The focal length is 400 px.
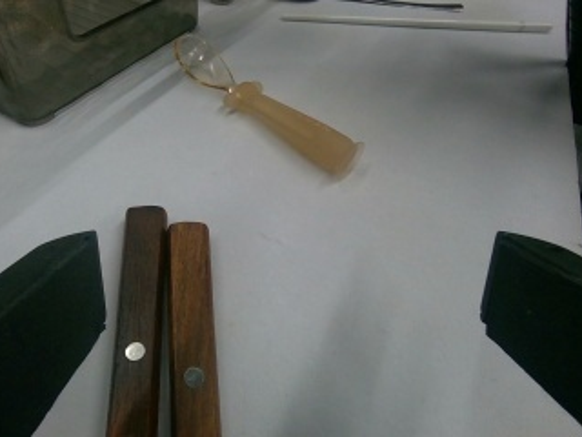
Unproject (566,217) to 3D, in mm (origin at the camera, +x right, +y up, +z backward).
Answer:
(139, 0, -211)

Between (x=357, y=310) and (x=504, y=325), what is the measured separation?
74 mm

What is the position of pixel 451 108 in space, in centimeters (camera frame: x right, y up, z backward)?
(10.2, 7.1, -26.2)

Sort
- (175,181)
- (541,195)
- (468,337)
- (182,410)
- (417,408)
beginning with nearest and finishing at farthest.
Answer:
(182,410) < (417,408) < (468,337) < (175,181) < (541,195)

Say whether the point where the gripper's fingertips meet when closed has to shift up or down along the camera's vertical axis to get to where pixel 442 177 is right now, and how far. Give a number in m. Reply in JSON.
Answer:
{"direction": "up", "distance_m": 0.029}

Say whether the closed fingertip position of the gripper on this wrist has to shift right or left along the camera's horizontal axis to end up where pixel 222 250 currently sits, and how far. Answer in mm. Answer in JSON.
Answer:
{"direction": "left", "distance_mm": 28}

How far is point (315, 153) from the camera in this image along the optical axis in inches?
7.74

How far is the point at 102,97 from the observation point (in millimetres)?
209

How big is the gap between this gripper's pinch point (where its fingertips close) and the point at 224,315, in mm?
46

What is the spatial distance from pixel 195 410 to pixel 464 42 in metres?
0.339

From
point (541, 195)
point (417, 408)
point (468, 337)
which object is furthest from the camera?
point (541, 195)

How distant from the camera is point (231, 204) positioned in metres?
0.176

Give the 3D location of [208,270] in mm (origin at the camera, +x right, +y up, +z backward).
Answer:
(-30, -19, -141)

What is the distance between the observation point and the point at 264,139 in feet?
0.688

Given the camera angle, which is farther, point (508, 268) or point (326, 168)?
point (326, 168)

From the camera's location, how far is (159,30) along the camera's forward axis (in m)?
0.239

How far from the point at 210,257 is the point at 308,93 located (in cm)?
14.1

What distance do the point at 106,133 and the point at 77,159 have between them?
22 mm

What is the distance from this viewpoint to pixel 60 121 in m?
0.191

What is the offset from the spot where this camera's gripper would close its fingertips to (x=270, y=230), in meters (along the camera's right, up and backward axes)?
(-0.009, 0.002, -0.057)

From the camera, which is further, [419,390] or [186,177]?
[186,177]

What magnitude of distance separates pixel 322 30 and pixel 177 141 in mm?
173

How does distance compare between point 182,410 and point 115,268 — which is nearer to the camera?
point 182,410

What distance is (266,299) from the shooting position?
0.149 metres

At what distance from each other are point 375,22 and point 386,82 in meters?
0.092

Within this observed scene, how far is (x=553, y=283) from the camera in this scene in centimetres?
7.3

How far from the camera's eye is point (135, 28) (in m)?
0.218
